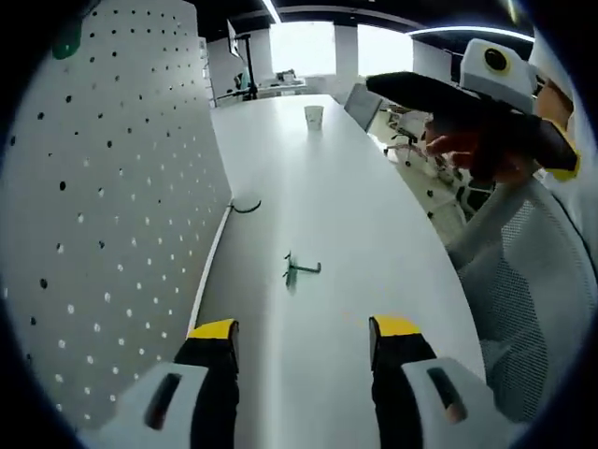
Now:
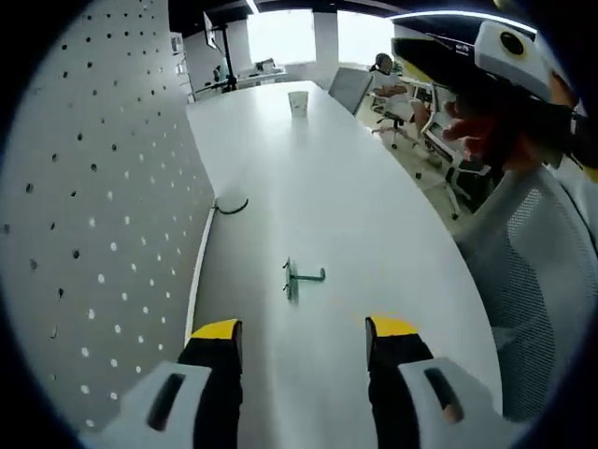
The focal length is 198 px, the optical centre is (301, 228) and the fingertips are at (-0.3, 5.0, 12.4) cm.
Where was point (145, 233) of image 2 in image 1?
[162, 233]
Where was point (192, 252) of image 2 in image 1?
[203, 253]
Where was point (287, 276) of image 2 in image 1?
[287, 265]
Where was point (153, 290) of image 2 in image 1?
[164, 284]
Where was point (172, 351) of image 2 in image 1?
[174, 342]
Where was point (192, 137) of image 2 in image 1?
[215, 139]
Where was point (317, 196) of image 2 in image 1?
[323, 203]
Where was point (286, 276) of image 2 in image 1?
[287, 265]
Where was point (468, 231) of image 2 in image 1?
[460, 241]
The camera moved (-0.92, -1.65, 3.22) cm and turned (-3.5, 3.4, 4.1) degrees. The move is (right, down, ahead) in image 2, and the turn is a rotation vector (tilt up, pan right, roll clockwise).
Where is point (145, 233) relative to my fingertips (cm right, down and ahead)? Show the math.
Match in image 1: (162, 233)
Lens distortion: too large to triangulate
Depth ≈ 13.1 cm
Right of the camera ≈ -13.5 cm
Down from the camera ≈ 0.4 cm
Offset = (right, down, depth) − fingertips = (-13.5, 0.4, 13.1) − (-0.3, 5.0, 12.4) = (-13.2, -4.6, 0.7) cm
If I closed now, would that point be between the fingertips? no
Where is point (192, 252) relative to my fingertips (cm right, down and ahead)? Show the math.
Match in image 1: (203, 253)
Lens distortion: too large to triangulate
Depth ≈ 21.7 cm
Right of the camera ≈ -13.5 cm
Down from the camera ≈ 2.9 cm
Offset = (right, down, depth) − fingertips = (-13.5, 2.9, 21.7) − (-0.3, 5.0, 12.4) = (-13.2, -2.1, 9.3) cm
If I closed now, would that point be between the fingertips? no
